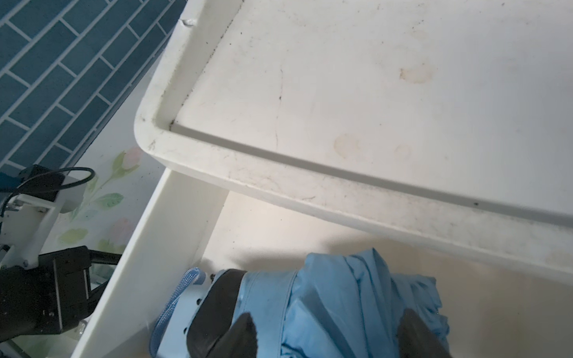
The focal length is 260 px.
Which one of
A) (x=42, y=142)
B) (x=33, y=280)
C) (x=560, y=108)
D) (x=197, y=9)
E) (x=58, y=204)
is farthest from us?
(x=42, y=142)

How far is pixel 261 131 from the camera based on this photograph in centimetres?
16.0

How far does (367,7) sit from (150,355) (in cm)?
26.9

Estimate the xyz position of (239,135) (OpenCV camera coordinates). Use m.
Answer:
(-0.027, -0.025, 0.164)

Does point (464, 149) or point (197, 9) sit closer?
point (464, 149)

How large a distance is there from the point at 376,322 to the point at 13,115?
0.682 meters

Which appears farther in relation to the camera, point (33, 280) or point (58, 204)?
point (58, 204)

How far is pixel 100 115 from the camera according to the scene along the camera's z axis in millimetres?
646

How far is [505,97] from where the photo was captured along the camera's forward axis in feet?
0.414

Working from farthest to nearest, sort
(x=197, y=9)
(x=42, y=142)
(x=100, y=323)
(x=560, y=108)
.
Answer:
(x=42, y=142) > (x=197, y=9) > (x=100, y=323) > (x=560, y=108)

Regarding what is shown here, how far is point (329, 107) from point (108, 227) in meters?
0.469

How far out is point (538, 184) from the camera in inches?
4.19

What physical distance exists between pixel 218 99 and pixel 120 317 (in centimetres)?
13.9

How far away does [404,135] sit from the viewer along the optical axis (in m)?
0.134

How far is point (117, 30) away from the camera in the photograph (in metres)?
0.623

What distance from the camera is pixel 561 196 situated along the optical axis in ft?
0.334

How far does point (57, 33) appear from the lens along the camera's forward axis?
1.788ft

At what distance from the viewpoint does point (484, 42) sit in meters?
0.143

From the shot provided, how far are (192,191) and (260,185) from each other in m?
0.085

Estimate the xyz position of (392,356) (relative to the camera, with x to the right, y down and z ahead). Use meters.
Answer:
(0.050, 0.077, 0.120)

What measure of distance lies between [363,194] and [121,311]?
161mm

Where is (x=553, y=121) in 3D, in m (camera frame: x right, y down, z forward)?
(0.133, -0.027, 0.115)
